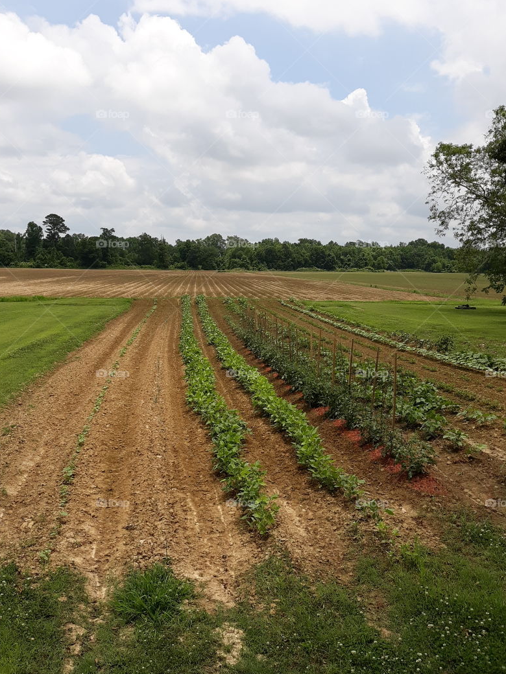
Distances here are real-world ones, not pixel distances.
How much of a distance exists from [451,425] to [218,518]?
7.16 meters

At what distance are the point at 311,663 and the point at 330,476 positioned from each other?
4488mm

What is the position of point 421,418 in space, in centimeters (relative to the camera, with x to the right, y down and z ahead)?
(448, 219, 1294)

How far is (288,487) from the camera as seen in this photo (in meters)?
10.2

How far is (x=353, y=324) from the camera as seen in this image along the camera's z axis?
33702 mm

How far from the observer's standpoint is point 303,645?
5.87 meters

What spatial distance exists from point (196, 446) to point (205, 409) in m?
1.92

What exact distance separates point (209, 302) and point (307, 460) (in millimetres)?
41554

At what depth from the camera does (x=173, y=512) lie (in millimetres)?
9029

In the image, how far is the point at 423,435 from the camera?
12.4m

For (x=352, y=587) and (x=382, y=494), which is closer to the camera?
(x=352, y=587)

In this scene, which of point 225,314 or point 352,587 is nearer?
point 352,587

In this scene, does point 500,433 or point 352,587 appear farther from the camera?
point 500,433

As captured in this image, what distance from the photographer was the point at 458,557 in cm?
759

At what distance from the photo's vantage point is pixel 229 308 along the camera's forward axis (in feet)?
149

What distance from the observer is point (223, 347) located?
24.0 metres

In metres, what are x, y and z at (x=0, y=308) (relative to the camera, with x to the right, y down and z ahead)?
(-21.40, -2.43, 39.45)

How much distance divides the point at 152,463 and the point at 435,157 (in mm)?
43602

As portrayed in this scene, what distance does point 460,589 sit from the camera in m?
6.78

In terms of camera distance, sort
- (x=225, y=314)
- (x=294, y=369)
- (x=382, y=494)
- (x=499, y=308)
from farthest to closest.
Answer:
1. (x=499, y=308)
2. (x=225, y=314)
3. (x=294, y=369)
4. (x=382, y=494)

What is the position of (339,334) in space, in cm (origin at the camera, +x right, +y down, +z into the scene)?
(528, -17, 2953)

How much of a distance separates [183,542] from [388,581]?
336 cm

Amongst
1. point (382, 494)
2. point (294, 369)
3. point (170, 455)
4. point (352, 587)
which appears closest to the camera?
point (352, 587)
